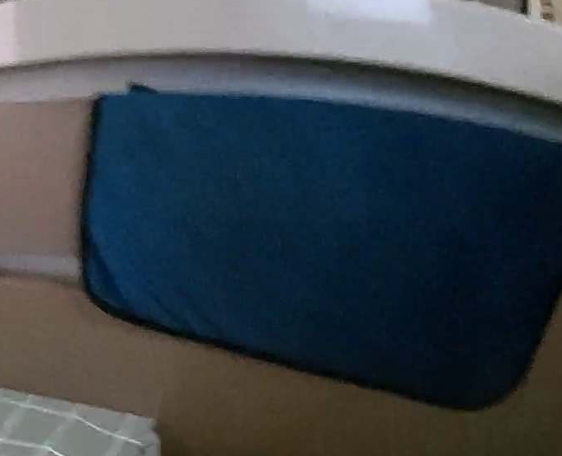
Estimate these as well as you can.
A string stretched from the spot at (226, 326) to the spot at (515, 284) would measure 22.1 cm.
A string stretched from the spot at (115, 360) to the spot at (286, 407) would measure 15.0 cm.
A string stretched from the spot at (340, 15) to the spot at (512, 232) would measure 18.5 cm.
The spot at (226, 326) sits 37.6 cm from the camera.
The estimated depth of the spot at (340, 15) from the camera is 29.9 cm.
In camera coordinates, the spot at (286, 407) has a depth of 39.6 cm.
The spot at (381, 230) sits 34.9 cm from the camera.
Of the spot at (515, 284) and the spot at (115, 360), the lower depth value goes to the spot at (515, 284).
